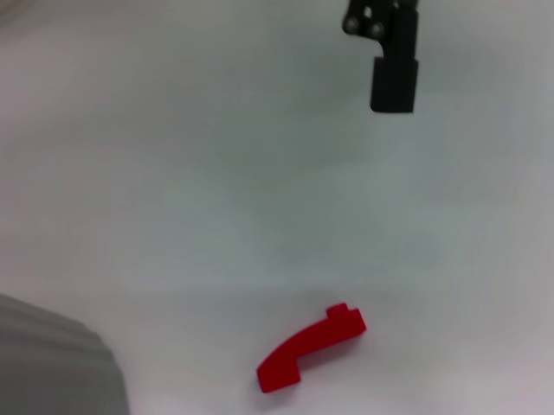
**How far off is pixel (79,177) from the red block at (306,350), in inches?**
My estimate is 5.2in.

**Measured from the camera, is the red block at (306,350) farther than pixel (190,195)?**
no

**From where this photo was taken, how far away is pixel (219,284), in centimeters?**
Approximately 23.0cm.

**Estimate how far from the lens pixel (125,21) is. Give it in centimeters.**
Estimated at 27.0cm.

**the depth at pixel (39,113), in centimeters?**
Looks like 25.9cm.

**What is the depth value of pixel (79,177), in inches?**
About 9.8in from the camera.

